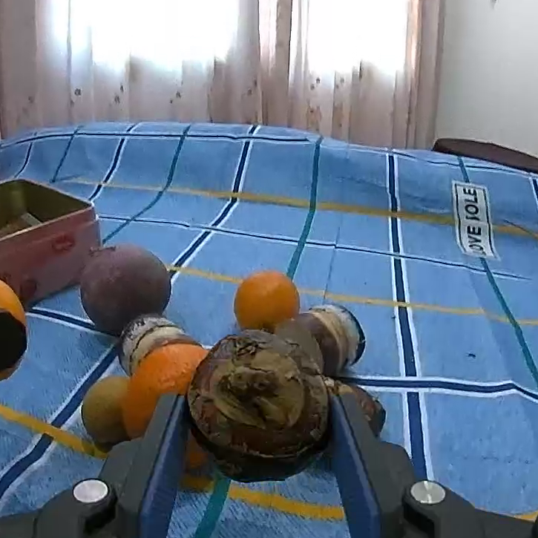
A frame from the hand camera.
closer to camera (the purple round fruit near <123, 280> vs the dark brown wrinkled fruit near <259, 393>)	The dark brown wrinkled fruit
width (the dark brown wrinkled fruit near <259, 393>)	35 millimetres
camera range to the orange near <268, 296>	239 millimetres
